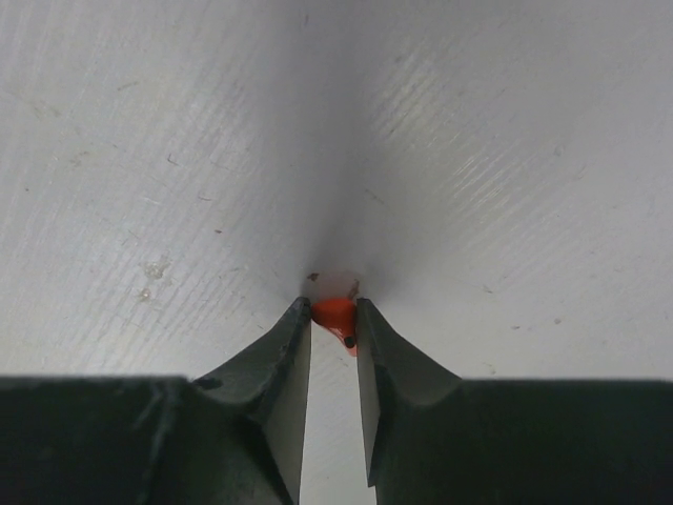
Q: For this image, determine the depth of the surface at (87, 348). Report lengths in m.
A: 0.160 m or so.
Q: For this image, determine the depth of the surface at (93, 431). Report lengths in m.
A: 0.032 m or so.
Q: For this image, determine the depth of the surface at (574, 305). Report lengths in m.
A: 0.160 m or so.
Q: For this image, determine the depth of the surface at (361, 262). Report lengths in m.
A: 0.141 m or so.
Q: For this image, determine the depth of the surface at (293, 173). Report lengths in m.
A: 0.120 m or so.
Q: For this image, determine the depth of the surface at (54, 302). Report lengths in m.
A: 0.144 m or so.
